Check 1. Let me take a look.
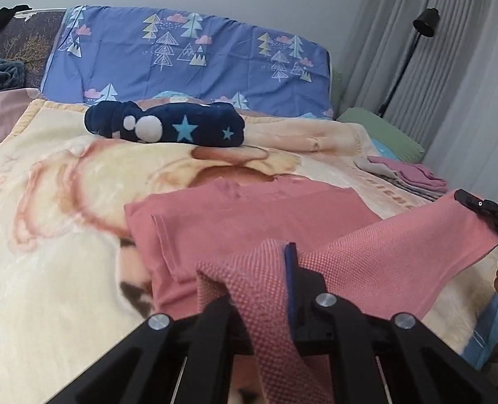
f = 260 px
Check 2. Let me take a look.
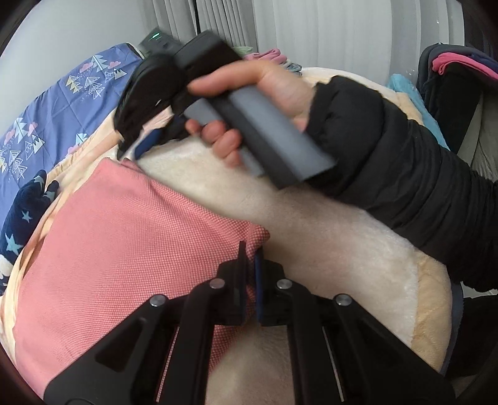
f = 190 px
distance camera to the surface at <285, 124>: 12.6 cm
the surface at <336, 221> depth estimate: 14.3 cm
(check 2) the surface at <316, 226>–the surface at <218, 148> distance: 10.4 cm
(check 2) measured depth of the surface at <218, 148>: 15.3 cm
